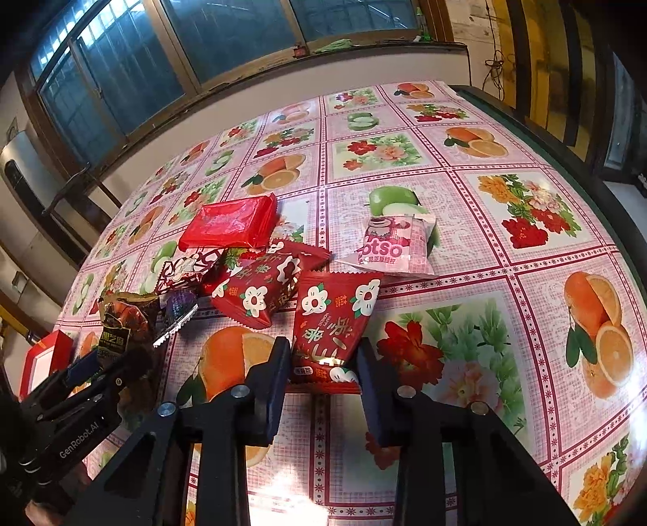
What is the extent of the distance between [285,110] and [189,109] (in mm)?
939

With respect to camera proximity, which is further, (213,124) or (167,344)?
(213,124)

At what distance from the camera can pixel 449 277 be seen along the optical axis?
0.438ft

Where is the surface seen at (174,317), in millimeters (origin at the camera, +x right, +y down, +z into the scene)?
(-96, 25, 144)

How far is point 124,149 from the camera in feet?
3.44

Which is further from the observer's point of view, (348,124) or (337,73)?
(337,73)

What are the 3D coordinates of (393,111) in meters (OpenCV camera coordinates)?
(0.115, -0.261, 0.309)

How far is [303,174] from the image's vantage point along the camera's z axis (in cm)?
24.6

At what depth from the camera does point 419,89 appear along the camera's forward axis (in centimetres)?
35.0

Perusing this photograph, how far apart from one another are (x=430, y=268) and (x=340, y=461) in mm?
108

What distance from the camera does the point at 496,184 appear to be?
0.17 m

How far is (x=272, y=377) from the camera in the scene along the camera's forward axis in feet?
0.28

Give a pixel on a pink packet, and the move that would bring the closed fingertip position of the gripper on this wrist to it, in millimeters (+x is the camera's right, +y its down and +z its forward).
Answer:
(387, 247), offset (36, -54, 3)

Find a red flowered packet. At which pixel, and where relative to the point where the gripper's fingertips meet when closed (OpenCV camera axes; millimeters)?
(332, 319), offset (5, -17, -11)

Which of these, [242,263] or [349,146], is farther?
[349,146]

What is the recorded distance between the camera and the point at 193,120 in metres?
0.97

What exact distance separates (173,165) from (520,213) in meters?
0.65

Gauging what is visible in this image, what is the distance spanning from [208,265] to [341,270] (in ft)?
0.36

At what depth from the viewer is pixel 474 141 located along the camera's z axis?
8.40 inches
